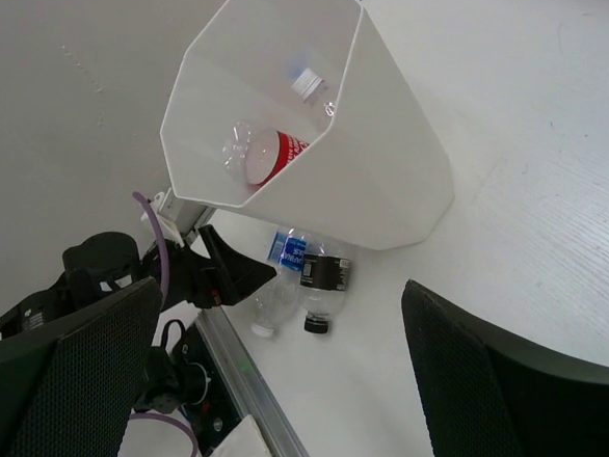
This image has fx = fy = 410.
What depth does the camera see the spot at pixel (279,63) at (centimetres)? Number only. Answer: 44.0
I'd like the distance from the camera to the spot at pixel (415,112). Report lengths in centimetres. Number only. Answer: 38.1
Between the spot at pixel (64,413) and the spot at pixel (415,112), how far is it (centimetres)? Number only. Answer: 36.4
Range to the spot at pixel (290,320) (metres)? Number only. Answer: 0.602
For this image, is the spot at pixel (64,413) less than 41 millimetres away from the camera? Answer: no
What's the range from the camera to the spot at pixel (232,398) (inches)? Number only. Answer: 24.6
